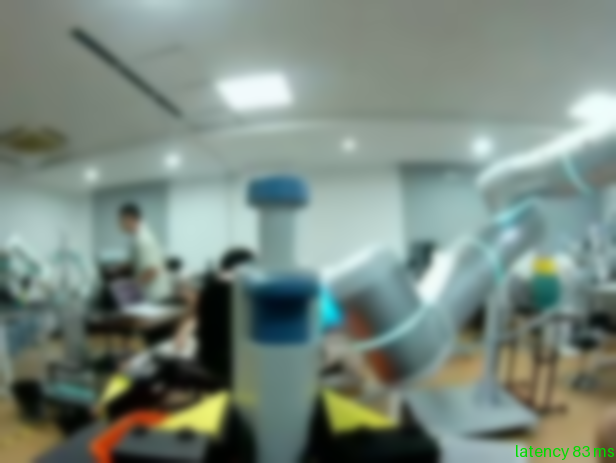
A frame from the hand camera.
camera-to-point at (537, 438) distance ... 1.6 metres
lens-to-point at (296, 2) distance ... 1.9 metres
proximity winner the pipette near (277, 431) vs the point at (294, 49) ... The pipette near (277, 431)
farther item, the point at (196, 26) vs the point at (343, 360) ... The point at (343, 360)
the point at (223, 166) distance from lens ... 5.1 metres
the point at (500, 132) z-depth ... 3.8 metres
